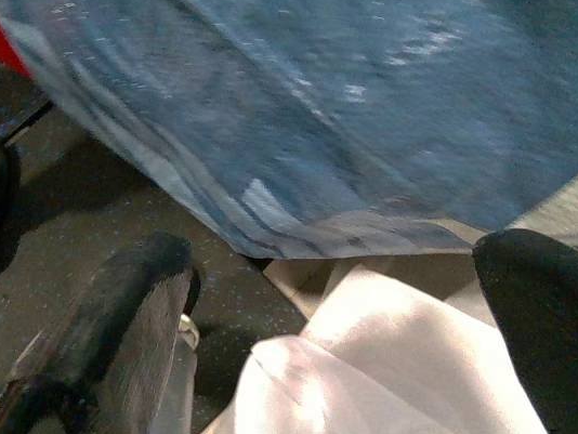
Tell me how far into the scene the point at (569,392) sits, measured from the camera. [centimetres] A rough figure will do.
7cm.

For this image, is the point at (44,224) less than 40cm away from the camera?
no

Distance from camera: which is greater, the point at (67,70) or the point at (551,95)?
The point at (67,70) is farther.

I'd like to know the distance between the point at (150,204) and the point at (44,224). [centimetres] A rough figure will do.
15cm

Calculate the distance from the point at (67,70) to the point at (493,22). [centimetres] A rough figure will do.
They're about 26cm apart.

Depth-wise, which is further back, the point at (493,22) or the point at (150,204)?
The point at (150,204) is farther.

